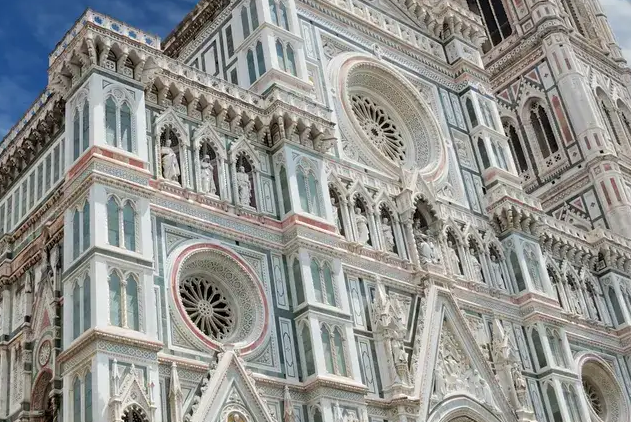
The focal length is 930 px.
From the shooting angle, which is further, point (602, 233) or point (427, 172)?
point (602, 233)

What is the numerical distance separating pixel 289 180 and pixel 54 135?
694cm

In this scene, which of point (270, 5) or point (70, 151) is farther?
point (270, 5)

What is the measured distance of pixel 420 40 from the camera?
37.1 metres

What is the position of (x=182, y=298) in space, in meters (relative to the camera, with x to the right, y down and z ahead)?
(-3.34, 2.21, 23.24)

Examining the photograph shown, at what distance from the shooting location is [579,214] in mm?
43956

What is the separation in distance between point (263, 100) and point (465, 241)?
8.87 m

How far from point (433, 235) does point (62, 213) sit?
41.9ft

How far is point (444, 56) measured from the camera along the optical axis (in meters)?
37.8

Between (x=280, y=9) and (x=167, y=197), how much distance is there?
386 inches

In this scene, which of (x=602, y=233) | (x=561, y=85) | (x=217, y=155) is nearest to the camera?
(x=217, y=155)

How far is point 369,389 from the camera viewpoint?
25374mm

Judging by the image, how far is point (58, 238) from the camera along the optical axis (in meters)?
23.7

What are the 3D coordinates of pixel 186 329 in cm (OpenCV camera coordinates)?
(-310, 285, 2220)

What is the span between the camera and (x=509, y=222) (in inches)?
1320

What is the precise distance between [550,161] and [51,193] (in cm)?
2866

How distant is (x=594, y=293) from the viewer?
122 feet

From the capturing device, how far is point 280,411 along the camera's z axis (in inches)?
903

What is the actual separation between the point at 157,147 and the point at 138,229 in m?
3.09

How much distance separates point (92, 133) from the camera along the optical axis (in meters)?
22.7

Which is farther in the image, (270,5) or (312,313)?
(270,5)

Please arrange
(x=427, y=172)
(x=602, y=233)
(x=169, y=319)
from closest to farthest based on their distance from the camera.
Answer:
(x=169, y=319) → (x=427, y=172) → (x=602, y=233)

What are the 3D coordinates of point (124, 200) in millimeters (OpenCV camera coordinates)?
(-4668, -255, 22413)
